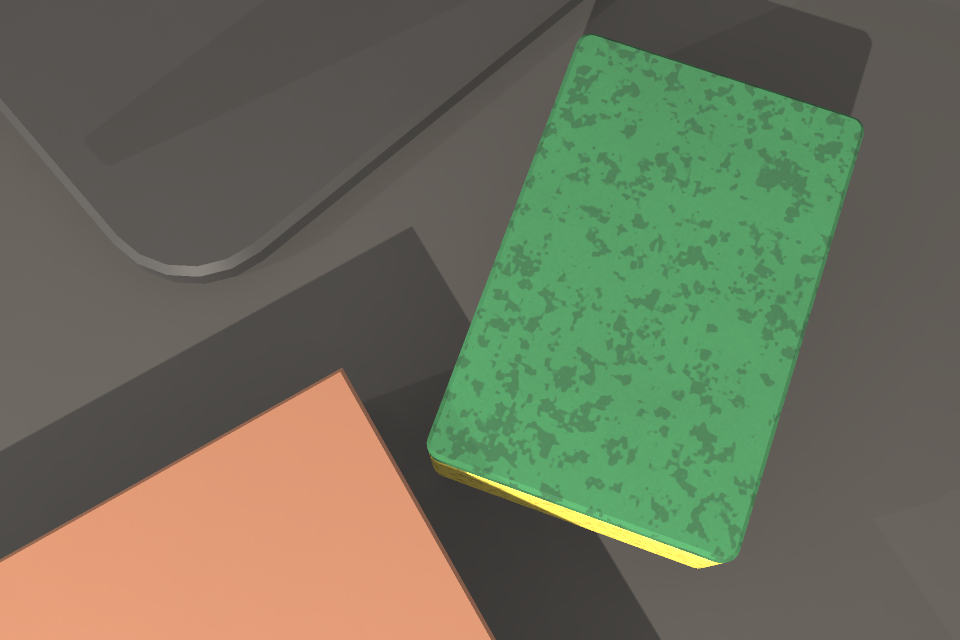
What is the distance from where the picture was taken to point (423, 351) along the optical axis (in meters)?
0.28

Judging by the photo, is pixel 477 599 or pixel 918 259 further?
pixel 918 259

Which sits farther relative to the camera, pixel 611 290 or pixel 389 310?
pixel 389 310

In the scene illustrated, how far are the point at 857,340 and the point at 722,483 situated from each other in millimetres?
66

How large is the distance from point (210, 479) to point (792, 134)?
14.9 cm

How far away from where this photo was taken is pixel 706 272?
0.25 metres

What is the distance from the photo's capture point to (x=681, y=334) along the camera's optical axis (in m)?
0.24

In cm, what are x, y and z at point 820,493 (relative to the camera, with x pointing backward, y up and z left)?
(-26.5, -4.1, -8.1)

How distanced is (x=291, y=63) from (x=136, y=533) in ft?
0.41

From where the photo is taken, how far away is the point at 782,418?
270 millimetres

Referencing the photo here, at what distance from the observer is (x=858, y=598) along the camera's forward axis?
259 mm

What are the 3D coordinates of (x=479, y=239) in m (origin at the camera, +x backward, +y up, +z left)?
(-0.282, 0.020, 0.000)

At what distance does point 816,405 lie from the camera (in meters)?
0.27

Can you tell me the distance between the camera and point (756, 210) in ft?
0.82

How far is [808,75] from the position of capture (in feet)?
0.96

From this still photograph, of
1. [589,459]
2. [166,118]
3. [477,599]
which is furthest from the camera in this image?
[166,118]

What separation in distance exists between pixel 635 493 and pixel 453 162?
0.334 feet
